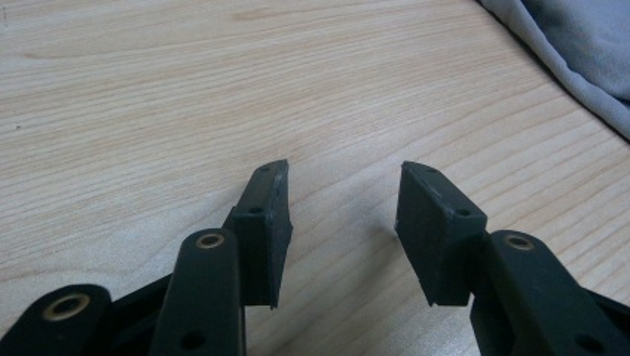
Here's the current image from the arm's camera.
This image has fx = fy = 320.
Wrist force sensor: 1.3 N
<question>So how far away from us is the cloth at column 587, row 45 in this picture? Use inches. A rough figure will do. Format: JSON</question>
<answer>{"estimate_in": 6}</answer>
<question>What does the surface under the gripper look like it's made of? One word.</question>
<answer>Wood</answer>
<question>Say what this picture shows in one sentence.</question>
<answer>A black two-finger gripper is open over a light wood-grain surface, with some bluish-grey fabric in the top right corner.</answer>
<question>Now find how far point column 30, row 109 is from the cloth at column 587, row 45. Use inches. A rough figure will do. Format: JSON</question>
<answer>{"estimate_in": 10}</answer>
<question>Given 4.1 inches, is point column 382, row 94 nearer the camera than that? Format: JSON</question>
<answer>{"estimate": false}</answer>
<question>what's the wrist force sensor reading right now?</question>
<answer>The wrist force sensor reads 1.3 N.</answer>
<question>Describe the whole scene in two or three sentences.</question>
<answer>Two black gripper fingers reach in from the bottom of the frame, held apart with nothing between them. Below them is a pale surface with visible wood grain. A piece of soft-looking grey-blue material is partly visible at the upper right.</answer>
